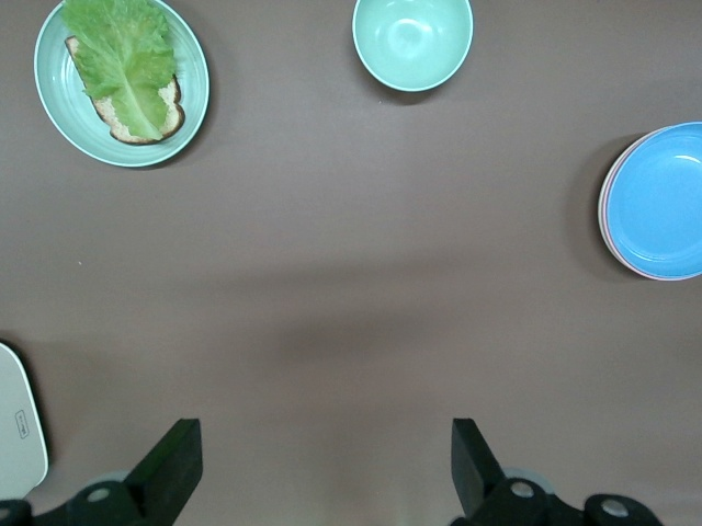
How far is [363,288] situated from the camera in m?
0.580

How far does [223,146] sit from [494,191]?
35.5cm

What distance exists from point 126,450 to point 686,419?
2.748ft

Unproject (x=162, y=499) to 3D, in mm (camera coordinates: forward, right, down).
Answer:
(121, -55, 67)

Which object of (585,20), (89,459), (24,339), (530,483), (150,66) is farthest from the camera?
(89,459)

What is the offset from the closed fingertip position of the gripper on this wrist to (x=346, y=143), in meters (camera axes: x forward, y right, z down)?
(0.377, 0.000, -0.221)

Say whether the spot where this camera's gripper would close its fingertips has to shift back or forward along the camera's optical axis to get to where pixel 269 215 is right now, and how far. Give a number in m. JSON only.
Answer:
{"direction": "forward", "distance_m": 0.391}

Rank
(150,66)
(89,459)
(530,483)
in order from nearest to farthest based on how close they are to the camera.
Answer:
(530,483) < (150,66) < (89,459)

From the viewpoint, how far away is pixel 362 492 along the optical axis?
0.645 m

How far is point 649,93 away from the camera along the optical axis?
542 millimetres

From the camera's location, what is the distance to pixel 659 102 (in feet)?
1.787

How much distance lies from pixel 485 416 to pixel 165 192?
54.7 centimetres

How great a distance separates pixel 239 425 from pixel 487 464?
56.6 centimetres

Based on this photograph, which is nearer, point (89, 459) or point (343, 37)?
point (343, 37)

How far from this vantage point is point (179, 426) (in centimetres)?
14.2

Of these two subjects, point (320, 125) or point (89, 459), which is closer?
point (320, 125)

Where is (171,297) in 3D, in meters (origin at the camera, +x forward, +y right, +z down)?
(0.573, -0.247, 0.040)

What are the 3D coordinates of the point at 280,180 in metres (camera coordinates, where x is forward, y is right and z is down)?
(0.547, -0.096, -0.113)

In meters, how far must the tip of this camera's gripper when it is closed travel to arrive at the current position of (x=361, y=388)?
0.459

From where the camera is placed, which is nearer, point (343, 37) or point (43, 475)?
point (343, 37)

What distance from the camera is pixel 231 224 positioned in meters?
0.556

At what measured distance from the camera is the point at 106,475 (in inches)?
24.59

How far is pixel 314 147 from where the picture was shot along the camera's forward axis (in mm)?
541

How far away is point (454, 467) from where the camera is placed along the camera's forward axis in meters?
0.145

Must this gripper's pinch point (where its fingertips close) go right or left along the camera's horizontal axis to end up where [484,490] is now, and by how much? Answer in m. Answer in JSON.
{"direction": "right", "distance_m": 0.045}

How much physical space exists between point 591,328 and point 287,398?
44.6cm

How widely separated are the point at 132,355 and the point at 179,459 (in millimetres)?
526
